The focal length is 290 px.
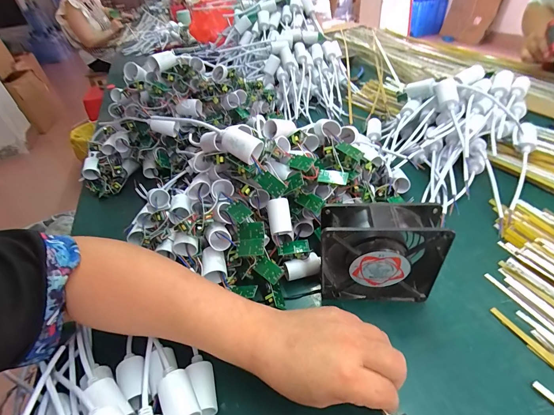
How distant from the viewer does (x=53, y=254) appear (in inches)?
10.13

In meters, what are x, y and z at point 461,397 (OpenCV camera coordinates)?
(0.169, 0.174, 0.266)

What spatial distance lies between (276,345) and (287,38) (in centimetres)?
75.8

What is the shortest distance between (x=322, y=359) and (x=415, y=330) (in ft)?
0.488

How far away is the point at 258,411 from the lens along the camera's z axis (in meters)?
0.273

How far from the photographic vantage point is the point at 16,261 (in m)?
0.244

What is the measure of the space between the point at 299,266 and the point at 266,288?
4.9 centimetres

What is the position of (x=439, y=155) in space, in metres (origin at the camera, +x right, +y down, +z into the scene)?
(0.281, -0.091, 0.504)

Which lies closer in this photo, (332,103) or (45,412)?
(45,412)

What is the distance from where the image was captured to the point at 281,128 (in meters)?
0.398

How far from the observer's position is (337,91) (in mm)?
768

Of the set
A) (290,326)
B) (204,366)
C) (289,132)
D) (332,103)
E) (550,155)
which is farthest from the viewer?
(332,103)

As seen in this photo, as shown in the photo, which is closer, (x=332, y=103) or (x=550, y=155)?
(x=550, y=155)

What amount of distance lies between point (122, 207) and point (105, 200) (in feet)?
0.161

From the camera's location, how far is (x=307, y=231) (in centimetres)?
42.1

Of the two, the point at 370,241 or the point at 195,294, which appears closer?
the point at 195,294

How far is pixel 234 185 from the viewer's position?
0.376 meters

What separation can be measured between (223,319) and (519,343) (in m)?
0.295

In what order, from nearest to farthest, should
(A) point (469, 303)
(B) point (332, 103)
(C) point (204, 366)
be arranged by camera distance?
(C) point (204, 366) → (A) point (469, 303) → (B) point (332, 103)

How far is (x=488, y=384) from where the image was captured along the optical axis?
0.270 metres

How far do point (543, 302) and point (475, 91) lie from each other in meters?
0.348

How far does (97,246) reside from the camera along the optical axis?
0.294 metres

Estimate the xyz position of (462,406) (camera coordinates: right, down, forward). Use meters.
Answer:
(0.167, 0.179, 0.261)
